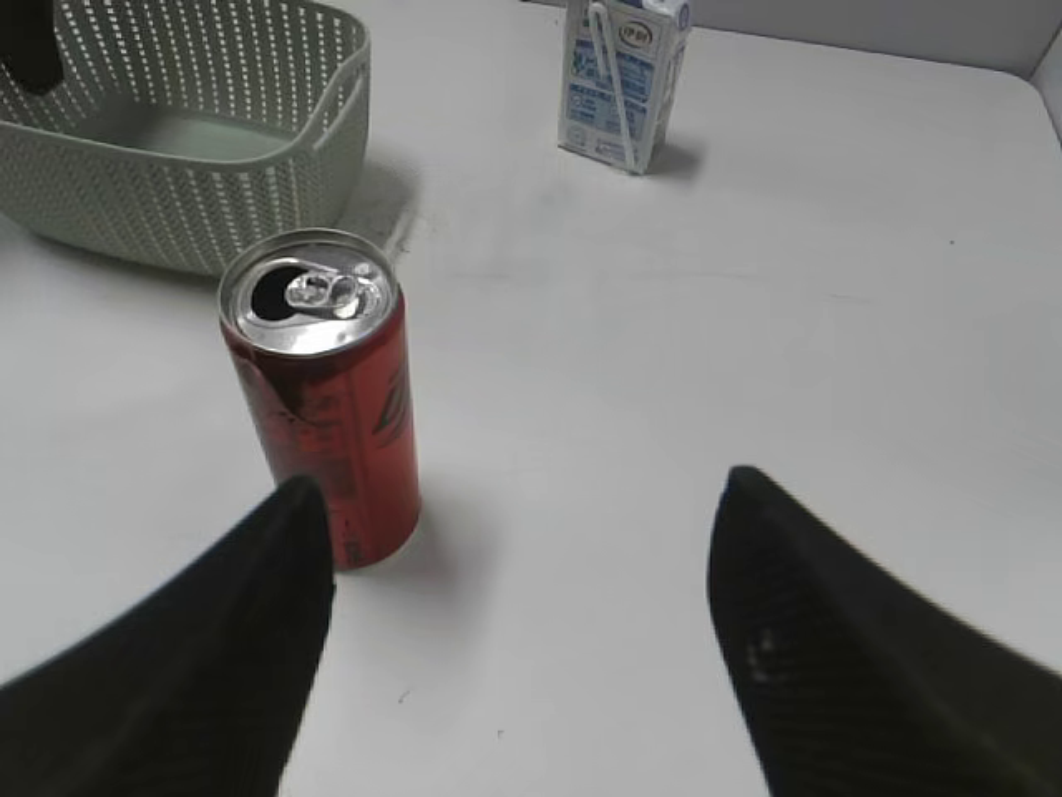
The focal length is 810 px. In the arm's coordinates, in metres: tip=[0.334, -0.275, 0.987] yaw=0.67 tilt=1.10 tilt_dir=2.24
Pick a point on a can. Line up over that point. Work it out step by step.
Can: pixel (311, 303)
Where the gripper would land: below the image
Offset right in the image ≈ -0.062 m
Offset up in the image ≈ 0.113 m
Image right, in the arm's axes = (cos(yaw), sin(yaw)) = (cos(0.67), sin(0.67)) = (0.784, 0.621)
Image up, in the arm's axes = (-sin(yaw), cos(yaw)) = (-0.621, 0.784)
Move = offset right × image right + offset up × image up = -0.062 × (0.784, 0.621) + 0.113 × (-0.621, 0.784) = (-0.119, 0.050) m
New position = tip + move = (0.334, -0.275) + (-0.119, 0.050) = (0.215, -0.225) m
Length of the move = √((-0.119)² + 0.050²) = 0.129 m
Lined up before the move (within 0.02 m)? 0.129 ≥ 0.02, so no
